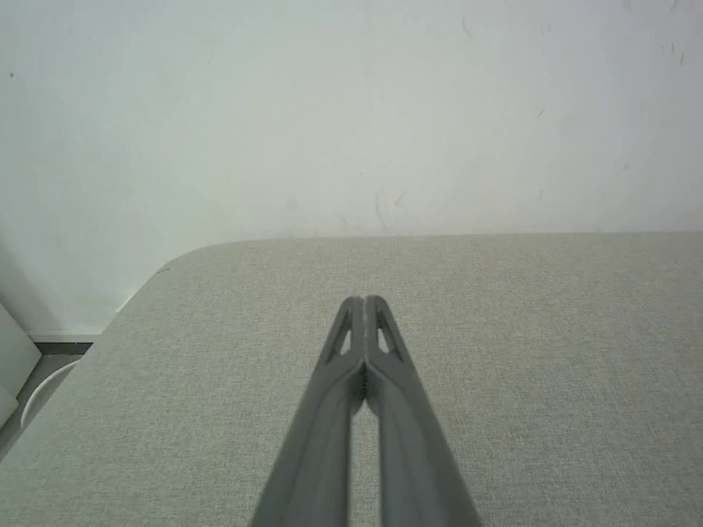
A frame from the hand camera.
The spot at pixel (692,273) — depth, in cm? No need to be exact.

34 cm

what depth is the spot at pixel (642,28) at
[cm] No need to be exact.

42 cm

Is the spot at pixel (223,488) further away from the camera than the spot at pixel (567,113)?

no

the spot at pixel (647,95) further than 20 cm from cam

yes

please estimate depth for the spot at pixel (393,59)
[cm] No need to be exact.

47 cm

